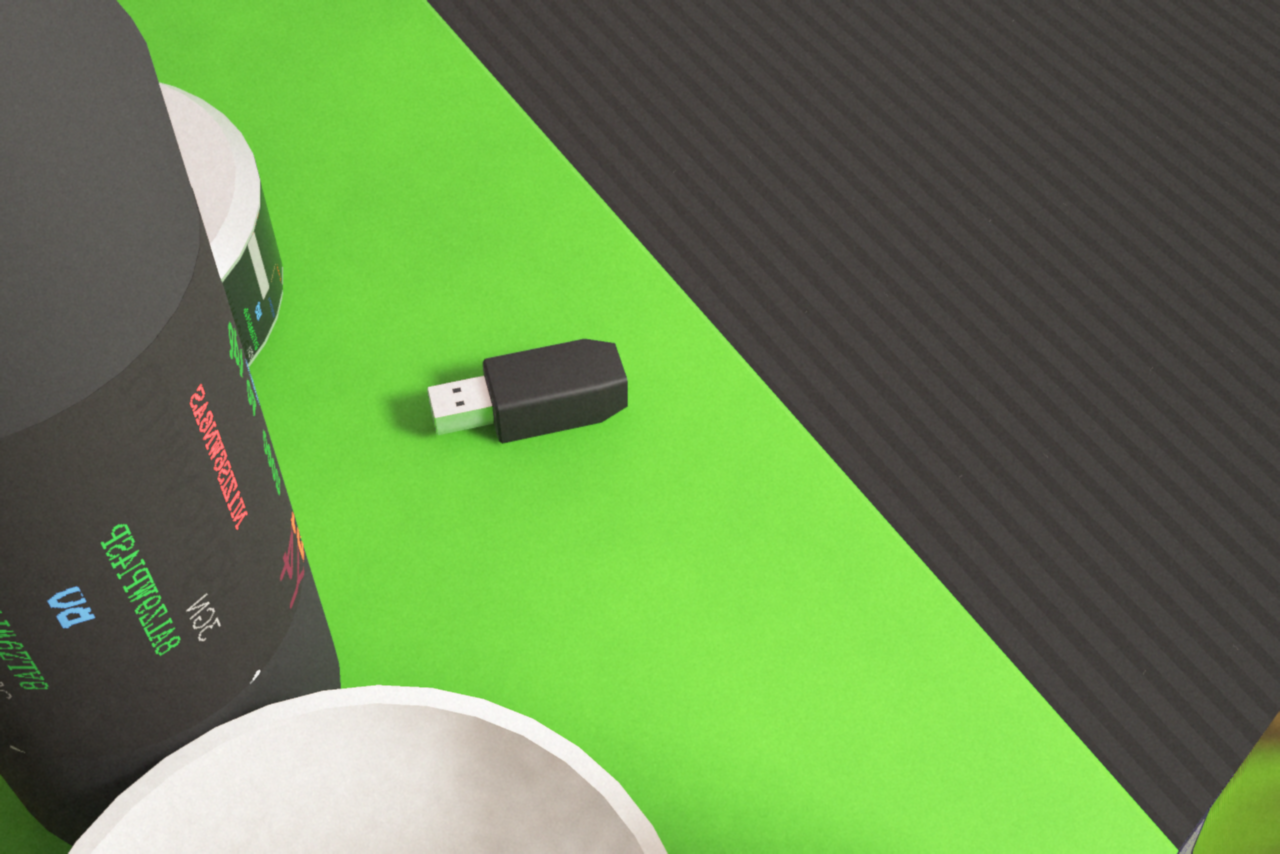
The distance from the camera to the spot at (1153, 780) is 108.0 cm.
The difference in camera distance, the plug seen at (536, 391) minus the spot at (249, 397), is 9.3 cm.
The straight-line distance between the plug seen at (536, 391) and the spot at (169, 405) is 12.5 cm.
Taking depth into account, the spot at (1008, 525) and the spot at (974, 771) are 96.6 cm apart.
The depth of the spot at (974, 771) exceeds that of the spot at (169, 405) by 8.3 cm.
